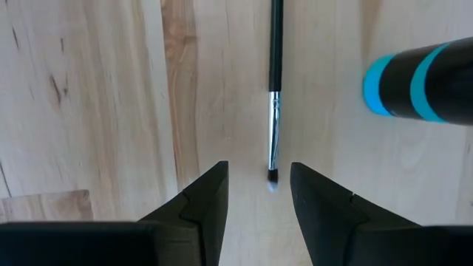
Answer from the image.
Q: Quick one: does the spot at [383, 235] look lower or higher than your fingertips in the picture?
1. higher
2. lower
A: 2
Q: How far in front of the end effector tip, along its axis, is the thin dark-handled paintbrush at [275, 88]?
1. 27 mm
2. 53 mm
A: 1
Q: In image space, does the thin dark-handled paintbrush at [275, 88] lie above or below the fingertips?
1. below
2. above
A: 2
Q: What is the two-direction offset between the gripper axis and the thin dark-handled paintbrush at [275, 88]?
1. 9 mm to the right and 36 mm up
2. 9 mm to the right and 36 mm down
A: 1
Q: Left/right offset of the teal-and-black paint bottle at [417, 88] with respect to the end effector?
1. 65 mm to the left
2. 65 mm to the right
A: 2
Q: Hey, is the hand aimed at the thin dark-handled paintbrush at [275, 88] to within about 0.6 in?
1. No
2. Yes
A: 1
